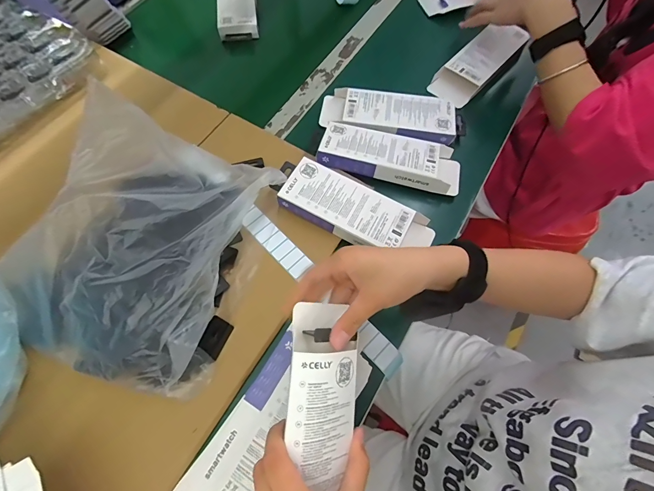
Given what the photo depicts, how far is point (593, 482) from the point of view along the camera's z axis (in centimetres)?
23.8

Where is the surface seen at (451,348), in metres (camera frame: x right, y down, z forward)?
(0.213, 0.176, 0.558)

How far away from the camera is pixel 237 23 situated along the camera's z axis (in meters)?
0.598

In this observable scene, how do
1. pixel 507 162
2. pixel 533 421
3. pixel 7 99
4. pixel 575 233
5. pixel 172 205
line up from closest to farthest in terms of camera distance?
1. pixel 533 421
2. pixel 172 205
3. pixel 7 99
4. pixel 507 162
5. pixel 575 233

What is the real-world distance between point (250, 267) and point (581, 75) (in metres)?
0.523

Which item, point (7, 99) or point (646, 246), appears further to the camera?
point (646, 246)

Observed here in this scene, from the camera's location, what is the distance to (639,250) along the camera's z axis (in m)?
1.215

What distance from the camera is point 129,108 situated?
0.392m

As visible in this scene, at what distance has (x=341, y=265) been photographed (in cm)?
29.4

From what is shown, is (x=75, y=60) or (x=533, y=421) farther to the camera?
(x=75, y=60)

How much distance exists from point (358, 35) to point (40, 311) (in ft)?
2.128

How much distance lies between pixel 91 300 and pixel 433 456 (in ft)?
1.477

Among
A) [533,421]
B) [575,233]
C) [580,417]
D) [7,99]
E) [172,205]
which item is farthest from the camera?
[575,233]

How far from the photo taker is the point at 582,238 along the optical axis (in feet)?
2.574

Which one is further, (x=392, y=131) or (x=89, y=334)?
(x=392, y=131)

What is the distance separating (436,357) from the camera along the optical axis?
1.809 feet

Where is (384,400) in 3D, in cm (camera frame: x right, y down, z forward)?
(10.1, 27.3, 57.6)

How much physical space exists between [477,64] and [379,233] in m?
0.369

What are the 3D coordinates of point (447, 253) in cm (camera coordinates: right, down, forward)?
(11.2, 0.8, 30.3)

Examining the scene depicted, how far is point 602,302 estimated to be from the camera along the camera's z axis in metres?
0.313

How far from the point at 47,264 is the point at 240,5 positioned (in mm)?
560

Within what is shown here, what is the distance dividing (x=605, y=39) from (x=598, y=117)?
0.521 feet

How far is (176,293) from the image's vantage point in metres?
0.328
